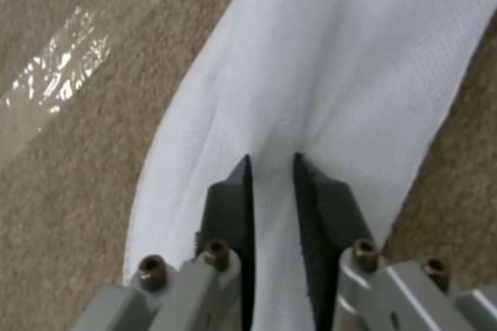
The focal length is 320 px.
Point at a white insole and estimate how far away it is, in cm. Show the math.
Position in the image: (341, 76)
Edge pixels: (191, 67), (413, 182)
Apparent size = √((413 − 191)² + (182 − 67)²) = 250 px
Physical size ≈ 9.9 cm
Depth = focal length × physical size ÷ apparent size = 320 × 9.9 ÷ 250 = 12.7 cm
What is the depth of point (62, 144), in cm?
18.1
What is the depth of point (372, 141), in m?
0.11
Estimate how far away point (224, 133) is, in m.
0.14
